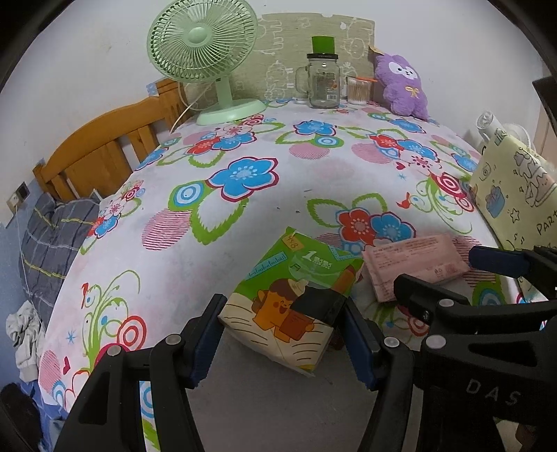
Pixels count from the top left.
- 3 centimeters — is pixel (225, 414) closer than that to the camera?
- no
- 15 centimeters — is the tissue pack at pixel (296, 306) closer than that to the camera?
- yes
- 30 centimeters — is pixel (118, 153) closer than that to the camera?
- no
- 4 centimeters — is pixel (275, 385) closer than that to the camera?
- no
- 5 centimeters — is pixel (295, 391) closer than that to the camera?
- no
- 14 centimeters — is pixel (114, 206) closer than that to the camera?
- no
